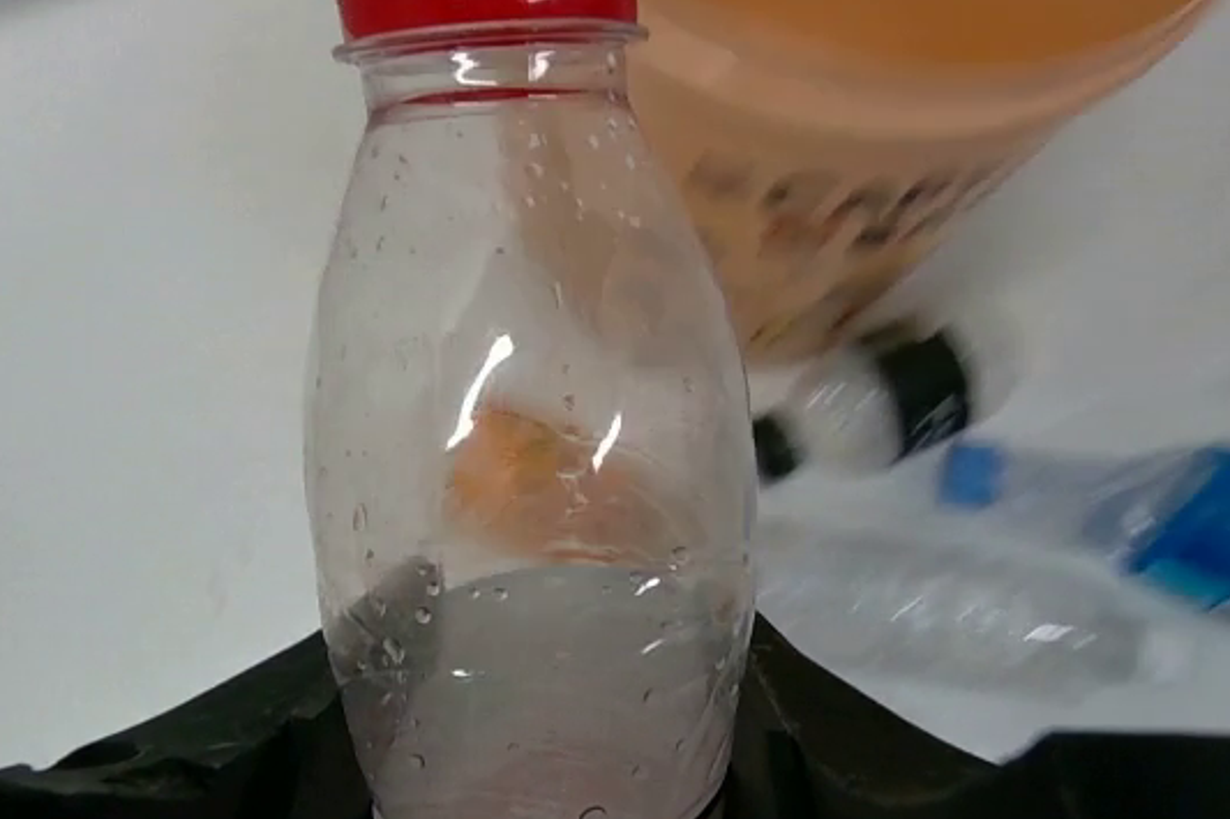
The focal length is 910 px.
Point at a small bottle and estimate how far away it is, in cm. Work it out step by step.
Location: (891, 393)
Opposite edges: (861, 340), (908, 456)
Span in pixels = sqrt((908 - 861)**2 + (456 - 340)**2) = 125 px
Physical span ~ 5.7 cm
Depth = focal length * physical span / span in pixels = 910 * 5.7 / 125 = 41.5 cm
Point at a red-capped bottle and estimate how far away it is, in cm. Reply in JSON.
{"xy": [534, 471], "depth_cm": 9.0}
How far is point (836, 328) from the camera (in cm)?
40.8
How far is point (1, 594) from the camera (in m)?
0.402
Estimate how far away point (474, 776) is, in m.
0.089
